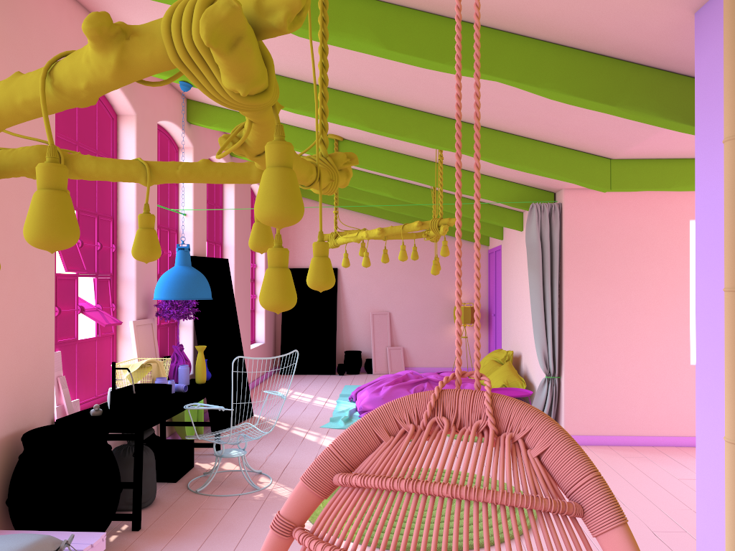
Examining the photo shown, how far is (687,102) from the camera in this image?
358 cm

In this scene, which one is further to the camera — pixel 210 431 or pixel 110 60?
pixel 210 431

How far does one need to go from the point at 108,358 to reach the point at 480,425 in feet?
18.7

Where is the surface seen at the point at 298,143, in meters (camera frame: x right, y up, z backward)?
(-0.84, 1.70, -7.76)

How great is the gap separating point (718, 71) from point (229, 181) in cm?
211

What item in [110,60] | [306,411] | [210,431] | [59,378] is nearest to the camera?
[110,60]

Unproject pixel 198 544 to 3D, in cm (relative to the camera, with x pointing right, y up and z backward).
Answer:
(-119, -184, -447)

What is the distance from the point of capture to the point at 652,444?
23.6 ft

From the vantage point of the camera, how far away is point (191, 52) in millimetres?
1106

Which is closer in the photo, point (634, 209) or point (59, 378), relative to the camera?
point (59, 378)

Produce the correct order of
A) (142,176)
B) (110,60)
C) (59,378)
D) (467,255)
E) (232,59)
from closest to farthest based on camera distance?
(232,59) < (110,60) < (142,176) < (59,378) < (467,255)

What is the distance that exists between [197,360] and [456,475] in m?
5.74

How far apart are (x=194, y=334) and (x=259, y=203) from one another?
7217 millimetres

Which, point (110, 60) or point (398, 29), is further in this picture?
point (398, 29)

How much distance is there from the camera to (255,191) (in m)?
12.3

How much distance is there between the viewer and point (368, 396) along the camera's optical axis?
8.99 meters

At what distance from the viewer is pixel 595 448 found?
710 centimetres

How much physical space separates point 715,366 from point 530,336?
6.39 meters

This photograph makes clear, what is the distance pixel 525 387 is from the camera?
8785mm

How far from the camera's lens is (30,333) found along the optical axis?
4504 millimetres

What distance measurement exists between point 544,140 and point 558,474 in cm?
490

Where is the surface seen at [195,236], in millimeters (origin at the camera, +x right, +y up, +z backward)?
(-2209, 597, -8178)

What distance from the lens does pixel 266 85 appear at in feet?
3.87
